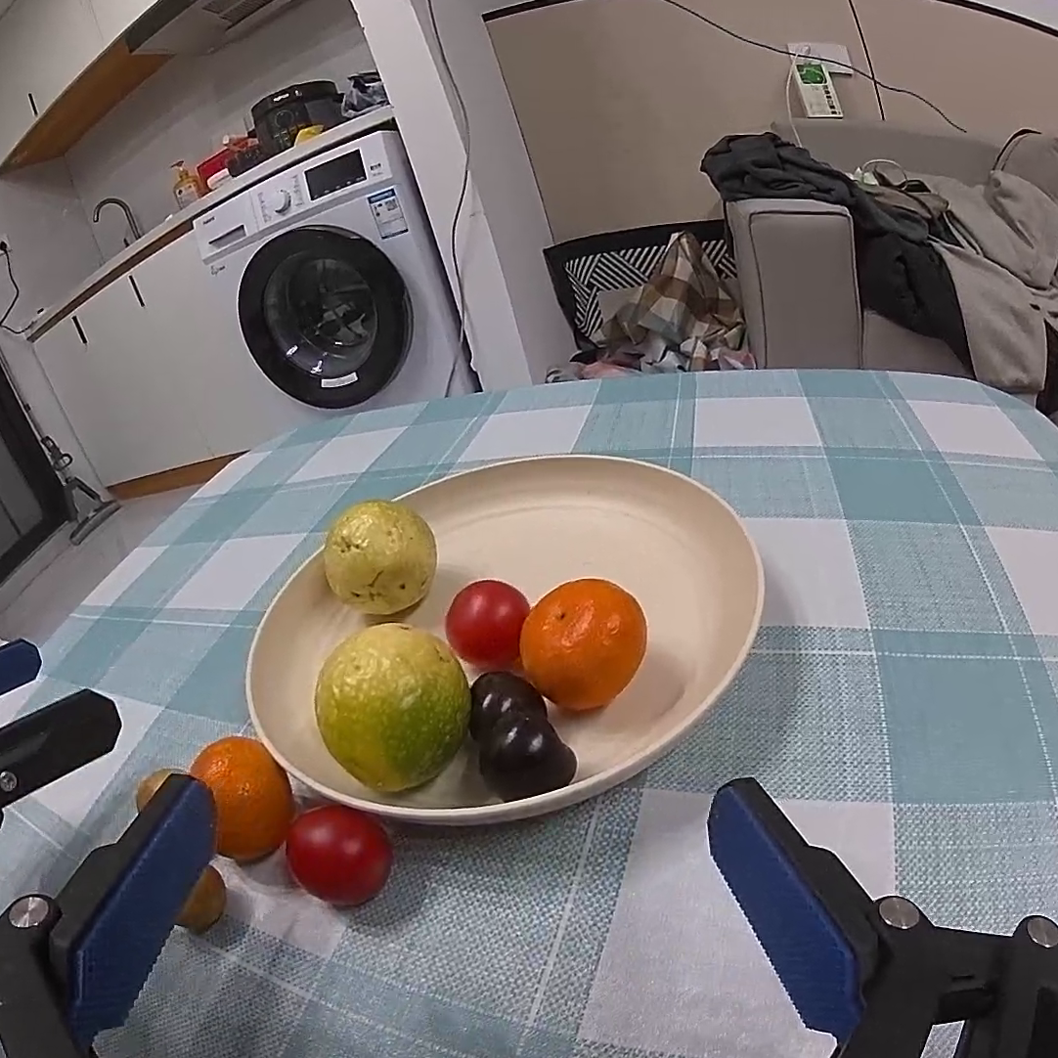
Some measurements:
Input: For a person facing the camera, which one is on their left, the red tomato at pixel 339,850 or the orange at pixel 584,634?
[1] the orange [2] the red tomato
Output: [1]
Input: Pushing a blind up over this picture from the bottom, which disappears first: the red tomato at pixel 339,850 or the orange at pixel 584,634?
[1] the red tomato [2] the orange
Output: [1]
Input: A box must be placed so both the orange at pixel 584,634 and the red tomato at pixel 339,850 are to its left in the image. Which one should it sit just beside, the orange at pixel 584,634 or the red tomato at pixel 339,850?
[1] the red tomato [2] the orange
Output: [2]
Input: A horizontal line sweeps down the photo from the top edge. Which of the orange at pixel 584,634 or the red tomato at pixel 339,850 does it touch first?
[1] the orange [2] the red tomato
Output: [1]
